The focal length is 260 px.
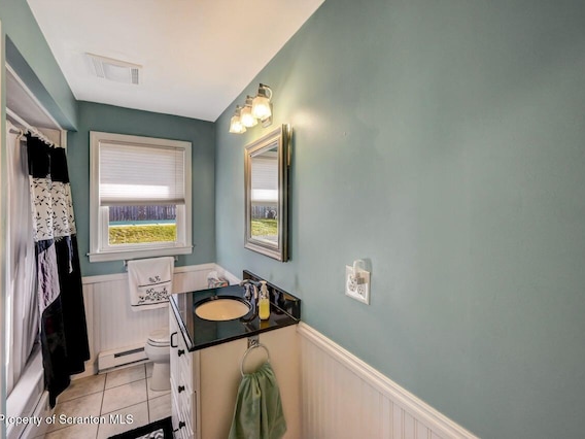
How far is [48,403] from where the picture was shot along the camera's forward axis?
5.84 feet

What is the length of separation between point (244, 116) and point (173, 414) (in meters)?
1.94

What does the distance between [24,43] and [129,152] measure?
1372mm

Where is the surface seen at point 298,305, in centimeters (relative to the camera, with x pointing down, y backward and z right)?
(47, -143, 3)

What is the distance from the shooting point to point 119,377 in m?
2.27

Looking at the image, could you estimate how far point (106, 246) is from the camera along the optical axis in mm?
2401

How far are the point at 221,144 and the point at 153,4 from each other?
139cm

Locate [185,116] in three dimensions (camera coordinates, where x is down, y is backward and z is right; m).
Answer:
(-1.04, -2.65, -1.09)

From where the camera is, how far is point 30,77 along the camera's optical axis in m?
1.28

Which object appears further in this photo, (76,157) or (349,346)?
(76,157)

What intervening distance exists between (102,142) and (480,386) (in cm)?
294

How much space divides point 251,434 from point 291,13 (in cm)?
197

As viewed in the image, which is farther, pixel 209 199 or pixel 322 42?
pixel 209 199

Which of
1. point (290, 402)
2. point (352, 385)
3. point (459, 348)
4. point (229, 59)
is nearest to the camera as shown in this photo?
point (459, 348)

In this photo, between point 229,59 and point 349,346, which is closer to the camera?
point 349,346

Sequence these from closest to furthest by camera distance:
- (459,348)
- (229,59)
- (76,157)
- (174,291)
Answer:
(459,348) → (229,59) → (76,157) → (174,291)

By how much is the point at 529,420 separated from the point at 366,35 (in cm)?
127

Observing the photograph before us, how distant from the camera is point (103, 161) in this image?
234 centimetres

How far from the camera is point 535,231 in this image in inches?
24.0

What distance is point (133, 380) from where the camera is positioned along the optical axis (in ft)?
7.32

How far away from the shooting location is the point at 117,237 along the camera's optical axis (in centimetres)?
245

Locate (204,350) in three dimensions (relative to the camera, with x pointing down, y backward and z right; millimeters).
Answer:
(587, -1171, -396)

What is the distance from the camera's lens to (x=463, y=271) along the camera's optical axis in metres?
0.74
